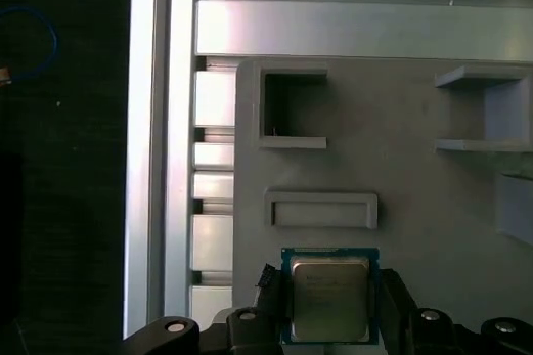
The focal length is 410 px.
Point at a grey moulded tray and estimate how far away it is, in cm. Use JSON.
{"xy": [489, 115], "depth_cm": 21.4}
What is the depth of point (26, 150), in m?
1.07
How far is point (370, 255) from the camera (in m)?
0.15
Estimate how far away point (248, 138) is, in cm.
21.8
